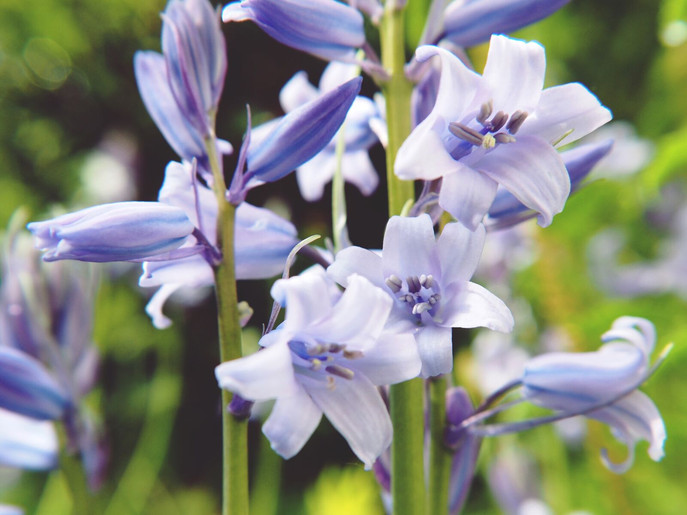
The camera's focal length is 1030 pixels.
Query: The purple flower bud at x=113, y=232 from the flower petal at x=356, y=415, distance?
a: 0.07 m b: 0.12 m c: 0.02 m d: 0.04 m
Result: d: 0.04 m
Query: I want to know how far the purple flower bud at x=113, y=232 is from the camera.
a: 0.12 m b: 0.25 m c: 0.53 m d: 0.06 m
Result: a: 0.12 m
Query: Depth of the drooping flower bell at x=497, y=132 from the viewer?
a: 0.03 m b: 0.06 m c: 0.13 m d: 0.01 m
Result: c: 0.13 m
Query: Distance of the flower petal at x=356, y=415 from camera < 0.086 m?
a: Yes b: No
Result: b: No
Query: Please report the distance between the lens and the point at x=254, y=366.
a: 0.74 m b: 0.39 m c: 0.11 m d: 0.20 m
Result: c: 0.11 m
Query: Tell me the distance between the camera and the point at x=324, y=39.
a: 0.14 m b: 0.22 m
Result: a: 0.14 m
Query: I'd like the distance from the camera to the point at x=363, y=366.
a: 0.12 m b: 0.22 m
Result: a: 0.12 m
